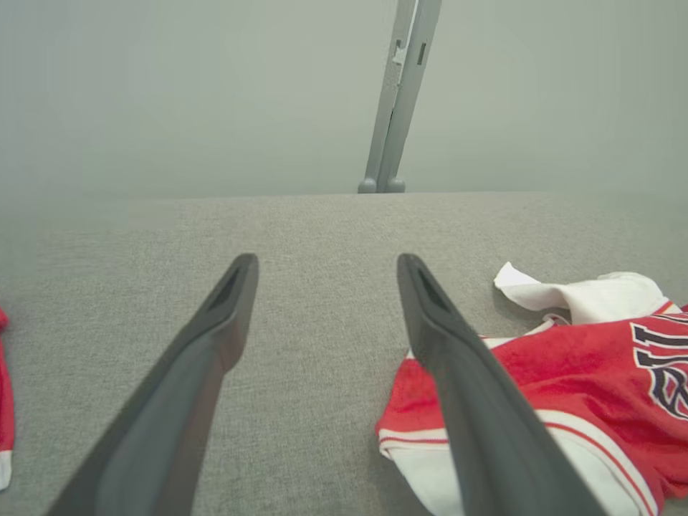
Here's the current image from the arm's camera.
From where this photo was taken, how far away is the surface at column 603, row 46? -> I'd estimate 0.683 metres.
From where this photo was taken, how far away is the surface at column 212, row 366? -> I'd estimate 0.072 metres.
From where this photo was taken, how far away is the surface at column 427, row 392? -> I'd estimate 0.204 metres.
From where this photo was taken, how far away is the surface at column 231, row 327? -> I'd estimate 0.079 metres.
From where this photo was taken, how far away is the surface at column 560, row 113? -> I'd estimate 0.758 metres.
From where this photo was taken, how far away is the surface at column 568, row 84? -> I'd estimate 0.718 metres.
